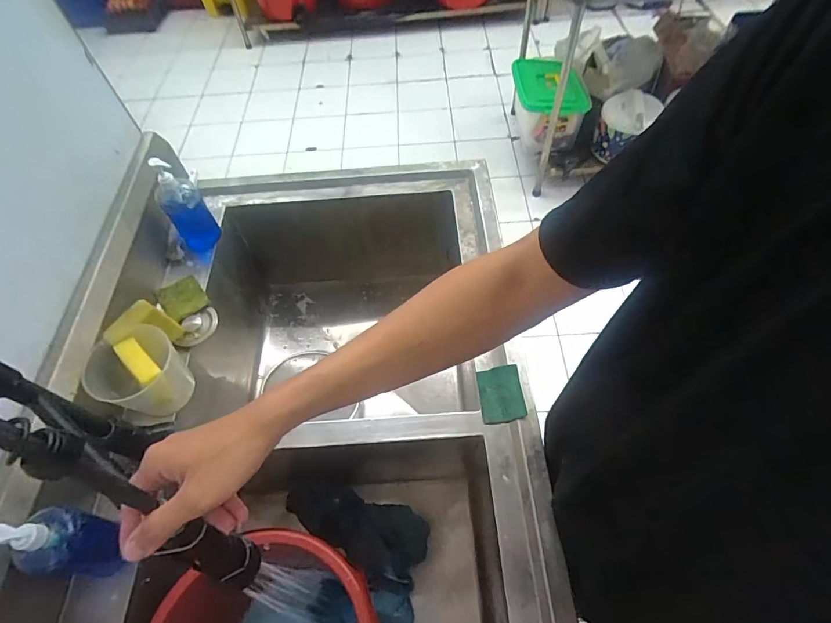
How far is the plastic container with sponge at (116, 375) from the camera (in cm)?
69.6
